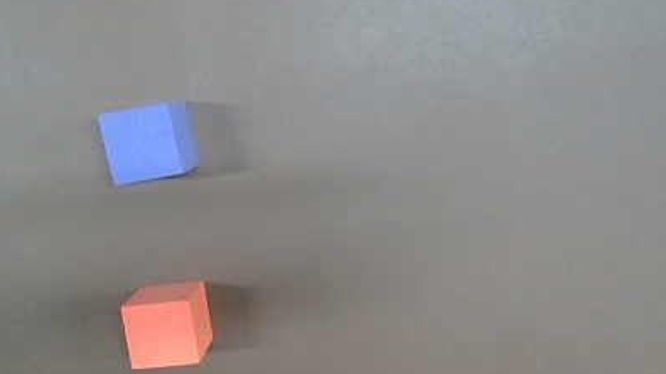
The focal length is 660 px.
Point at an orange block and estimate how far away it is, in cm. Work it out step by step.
Location: (166, 317)
Edge pixels: (125, 330), (209, 321)
Size in the image = sqrt((209 - 125)^2 + (330 - 321)^2) = 84 px
Real size ≈ 7.5 cm
Distance = focal length * real size / size in the image = 660 * 7.5 / 84 = 58.9 cm
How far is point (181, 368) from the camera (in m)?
0.652
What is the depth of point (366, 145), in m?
0.601
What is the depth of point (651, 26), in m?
0.574
